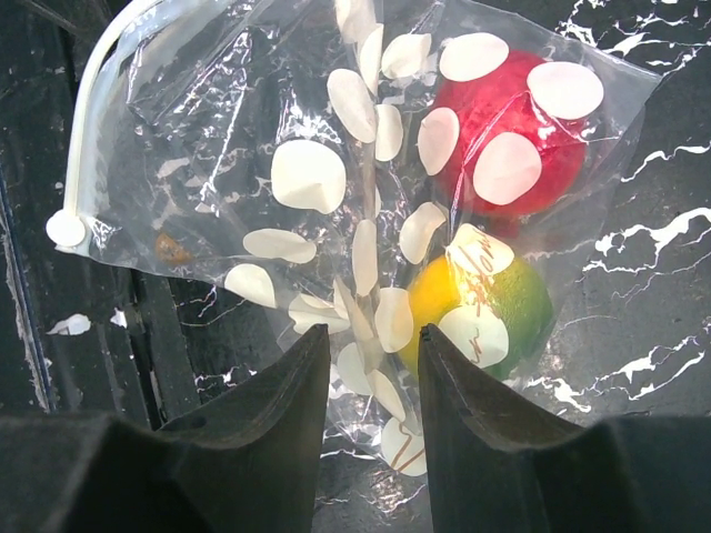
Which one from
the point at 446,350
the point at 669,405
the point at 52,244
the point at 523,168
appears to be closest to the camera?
the point at 446,350

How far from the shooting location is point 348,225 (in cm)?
19.1

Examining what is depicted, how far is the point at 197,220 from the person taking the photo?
0.642 ft

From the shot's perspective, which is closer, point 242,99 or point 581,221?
point 242,99

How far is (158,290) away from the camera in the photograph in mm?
302

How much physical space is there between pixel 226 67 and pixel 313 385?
0.127 m

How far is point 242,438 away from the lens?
2.54 inches

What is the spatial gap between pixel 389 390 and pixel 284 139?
11.0 cm

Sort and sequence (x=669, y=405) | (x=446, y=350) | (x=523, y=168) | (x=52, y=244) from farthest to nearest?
(x=52, y=244) → (x=669, y=405) → (x=523, y=168) → (x=446, y=350)

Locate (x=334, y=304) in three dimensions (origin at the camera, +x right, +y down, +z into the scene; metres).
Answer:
(-0.008, 0.016, 0.199)

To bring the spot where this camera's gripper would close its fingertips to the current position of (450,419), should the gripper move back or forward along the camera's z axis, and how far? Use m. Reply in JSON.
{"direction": "back", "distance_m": 0.061}

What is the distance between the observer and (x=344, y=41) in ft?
0.597

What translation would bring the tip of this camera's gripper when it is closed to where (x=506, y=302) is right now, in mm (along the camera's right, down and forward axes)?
(53, -7, 35)

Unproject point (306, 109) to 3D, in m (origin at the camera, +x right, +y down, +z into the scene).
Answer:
(-0.018, -0.059, 0.183)

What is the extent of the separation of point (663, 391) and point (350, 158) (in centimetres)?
19.9

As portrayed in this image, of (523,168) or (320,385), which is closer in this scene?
(320,385)

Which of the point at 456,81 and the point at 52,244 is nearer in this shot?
the point at 456,81

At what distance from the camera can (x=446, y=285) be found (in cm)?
18.7

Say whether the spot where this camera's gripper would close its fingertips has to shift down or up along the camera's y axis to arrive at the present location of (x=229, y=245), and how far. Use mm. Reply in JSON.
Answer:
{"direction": "up", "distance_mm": 29}

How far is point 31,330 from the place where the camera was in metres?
0.313

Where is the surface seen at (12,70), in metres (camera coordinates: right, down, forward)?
(-0.230, -0.132, 0.333)

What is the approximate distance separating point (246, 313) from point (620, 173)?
8.75 inches

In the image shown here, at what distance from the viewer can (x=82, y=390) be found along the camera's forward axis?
1.007 feet

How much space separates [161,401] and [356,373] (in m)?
0.149

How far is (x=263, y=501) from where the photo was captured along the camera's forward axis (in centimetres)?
7.0

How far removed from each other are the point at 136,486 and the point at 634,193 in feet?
0.888

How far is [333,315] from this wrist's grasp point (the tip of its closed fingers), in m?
0.054
